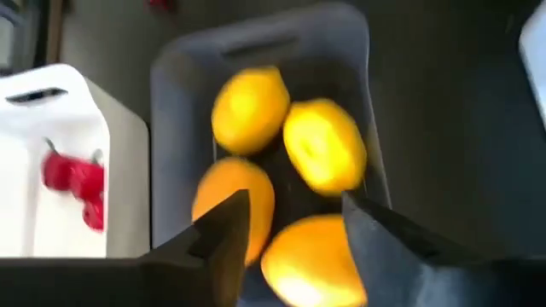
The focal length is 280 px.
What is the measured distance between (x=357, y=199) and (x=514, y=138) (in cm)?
17.9

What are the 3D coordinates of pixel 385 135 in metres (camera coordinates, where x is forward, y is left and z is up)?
(0.217, -0.087, 0.016)

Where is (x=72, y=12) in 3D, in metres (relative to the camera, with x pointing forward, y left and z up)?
(0.315, 0.234, 0.166)

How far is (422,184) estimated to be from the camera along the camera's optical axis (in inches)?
8.07

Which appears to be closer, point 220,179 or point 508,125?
point 220,179

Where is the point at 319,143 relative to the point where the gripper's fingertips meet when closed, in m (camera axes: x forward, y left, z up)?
(0.066, -0.018, 0.027)

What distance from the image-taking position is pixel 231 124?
19.7 cm

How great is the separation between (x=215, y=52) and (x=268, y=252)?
0.472 feet

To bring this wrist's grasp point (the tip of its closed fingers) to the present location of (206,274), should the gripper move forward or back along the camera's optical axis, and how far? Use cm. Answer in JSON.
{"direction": "back", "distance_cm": 5.2}

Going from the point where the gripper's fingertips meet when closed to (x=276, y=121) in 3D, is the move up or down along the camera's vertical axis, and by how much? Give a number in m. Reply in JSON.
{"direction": "up", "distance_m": 0.045}

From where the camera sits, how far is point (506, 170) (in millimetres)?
195

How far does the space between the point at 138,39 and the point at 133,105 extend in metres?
0.073

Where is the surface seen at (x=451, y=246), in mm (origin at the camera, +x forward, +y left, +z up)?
(64, -41, -21)

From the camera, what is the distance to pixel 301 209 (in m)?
0.217

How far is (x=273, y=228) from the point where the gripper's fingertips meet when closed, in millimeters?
115

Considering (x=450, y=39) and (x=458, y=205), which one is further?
(x=450, y=39)

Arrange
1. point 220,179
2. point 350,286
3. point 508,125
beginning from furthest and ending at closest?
1. point 508,125
2. point 220,179
3. point 350,286

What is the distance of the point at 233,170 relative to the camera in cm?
18.2

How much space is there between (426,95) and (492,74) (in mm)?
50

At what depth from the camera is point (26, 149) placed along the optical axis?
10.60 inches

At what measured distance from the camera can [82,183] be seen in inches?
9.33

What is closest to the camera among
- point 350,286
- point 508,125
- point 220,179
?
point 350,286

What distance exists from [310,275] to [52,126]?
0.275 m

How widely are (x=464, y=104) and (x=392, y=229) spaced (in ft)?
0.614

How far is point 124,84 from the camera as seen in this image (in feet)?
0.919

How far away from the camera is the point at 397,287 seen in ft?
0.224
